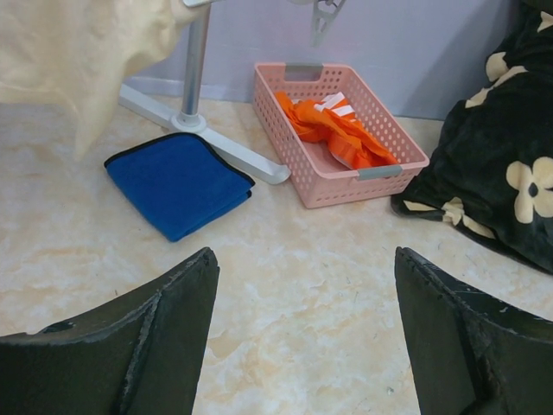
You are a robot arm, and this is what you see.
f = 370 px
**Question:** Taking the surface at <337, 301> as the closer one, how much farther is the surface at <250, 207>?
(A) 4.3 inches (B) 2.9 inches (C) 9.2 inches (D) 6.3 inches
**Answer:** B

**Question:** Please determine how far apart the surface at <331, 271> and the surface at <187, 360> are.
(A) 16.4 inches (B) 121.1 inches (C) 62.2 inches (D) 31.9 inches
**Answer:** A

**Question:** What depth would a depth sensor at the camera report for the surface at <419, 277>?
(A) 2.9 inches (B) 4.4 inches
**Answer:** B

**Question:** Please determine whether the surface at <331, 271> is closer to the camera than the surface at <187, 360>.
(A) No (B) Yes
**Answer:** A

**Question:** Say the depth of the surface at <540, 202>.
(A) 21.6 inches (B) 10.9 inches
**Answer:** A

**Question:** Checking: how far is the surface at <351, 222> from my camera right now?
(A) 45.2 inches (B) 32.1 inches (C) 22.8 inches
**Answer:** C

